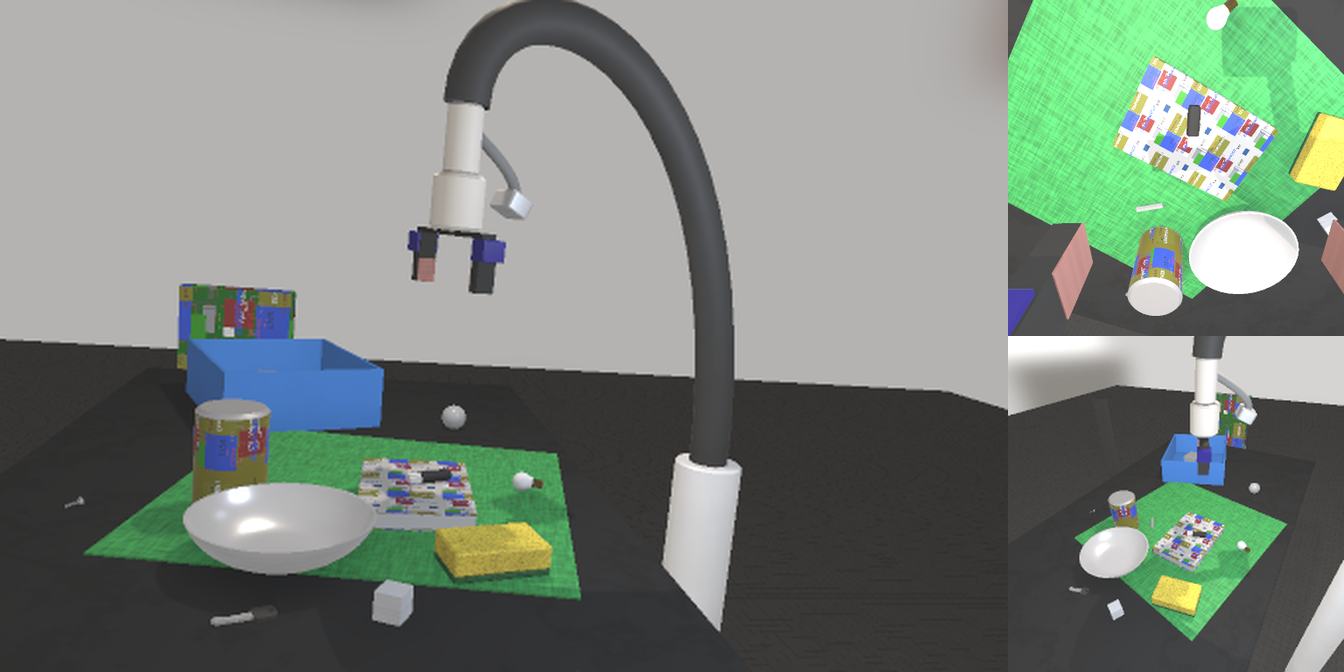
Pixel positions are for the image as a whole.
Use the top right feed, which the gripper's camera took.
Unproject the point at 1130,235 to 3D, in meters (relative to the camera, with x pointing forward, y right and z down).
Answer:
(0.425, -0.078, 0.116)

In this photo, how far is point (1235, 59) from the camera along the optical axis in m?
0.30

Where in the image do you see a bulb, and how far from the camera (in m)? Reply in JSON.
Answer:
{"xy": [1220, 15], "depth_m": 0.263}

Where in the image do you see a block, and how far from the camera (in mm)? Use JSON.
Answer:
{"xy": [1326, 221], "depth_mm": 387}

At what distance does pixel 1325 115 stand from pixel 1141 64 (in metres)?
0.24

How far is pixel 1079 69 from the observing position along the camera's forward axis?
312 millimetres

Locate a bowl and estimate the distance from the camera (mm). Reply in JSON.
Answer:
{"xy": [1243, 252], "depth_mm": 429}

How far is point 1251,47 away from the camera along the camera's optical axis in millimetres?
295

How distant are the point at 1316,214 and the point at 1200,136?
0.24m

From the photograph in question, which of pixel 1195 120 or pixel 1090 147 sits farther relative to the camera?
pixel 1090 147

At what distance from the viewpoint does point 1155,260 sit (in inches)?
13.52

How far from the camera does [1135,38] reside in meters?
0.29

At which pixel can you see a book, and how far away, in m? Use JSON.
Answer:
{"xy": [1168, 139], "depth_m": 0.329}

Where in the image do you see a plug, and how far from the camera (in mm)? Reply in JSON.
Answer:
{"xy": [1193, 124], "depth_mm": 307}

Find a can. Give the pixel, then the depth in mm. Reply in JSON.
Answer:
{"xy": [1158, 272], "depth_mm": 325}

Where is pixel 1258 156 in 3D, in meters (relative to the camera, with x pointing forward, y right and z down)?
(0.335, 0.114, -0.016)

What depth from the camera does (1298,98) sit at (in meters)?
0.32

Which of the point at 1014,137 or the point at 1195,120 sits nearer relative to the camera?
the point at 1195,120

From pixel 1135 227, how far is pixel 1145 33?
0.944ft

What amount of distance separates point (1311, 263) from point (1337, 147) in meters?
0.24

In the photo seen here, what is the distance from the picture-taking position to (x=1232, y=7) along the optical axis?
266 millimetres

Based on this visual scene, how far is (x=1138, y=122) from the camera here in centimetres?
32.0

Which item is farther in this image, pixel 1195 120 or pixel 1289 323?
pixel 1289 323
